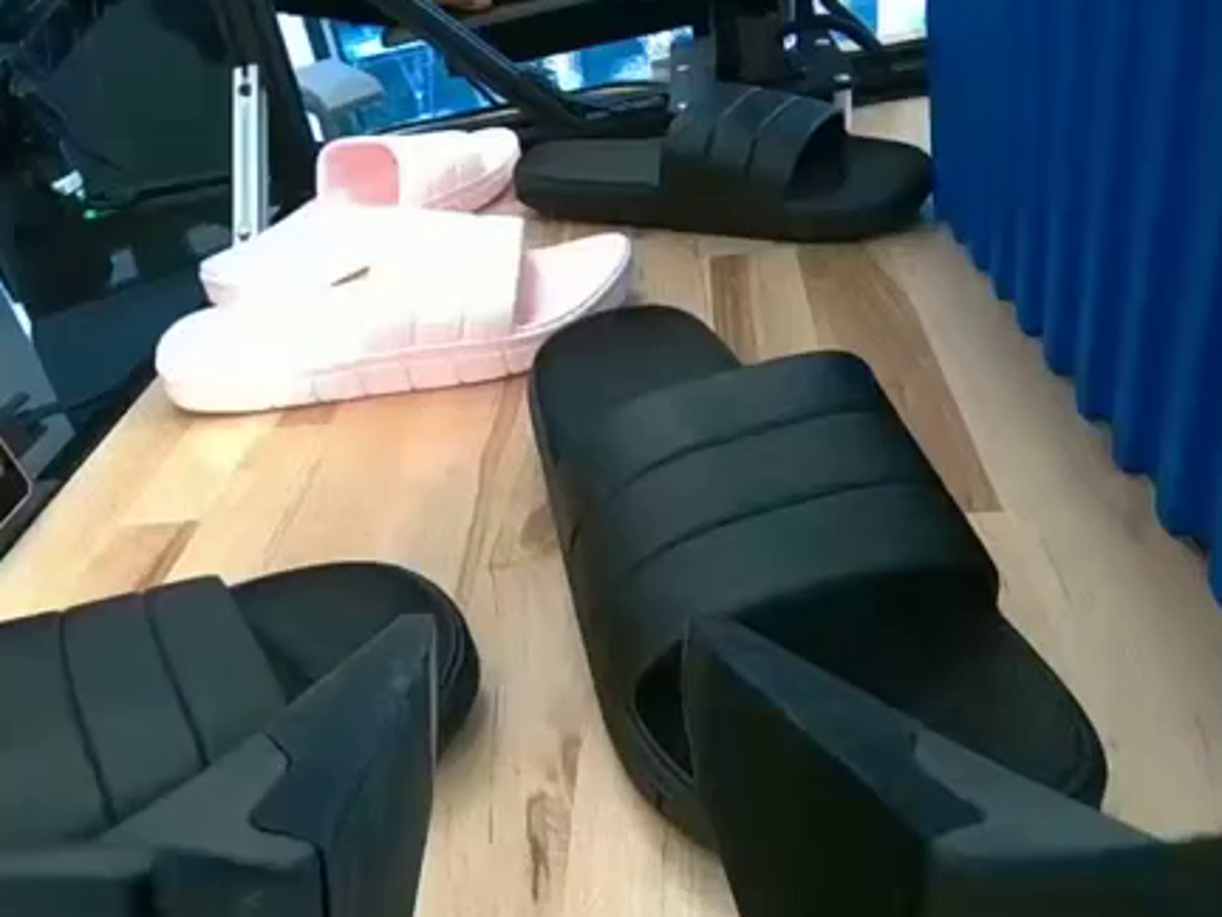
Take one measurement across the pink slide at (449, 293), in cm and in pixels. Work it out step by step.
Real size ~ 24.8 cm
Edge pixels: (169, 330), (629, 270)
Size in pixels = sqrt((629 - 169)**2 + (330 - 270)**2) = 464 px
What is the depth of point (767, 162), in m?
0.477
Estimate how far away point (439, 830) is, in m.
0.252
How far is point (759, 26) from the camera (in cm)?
62.6
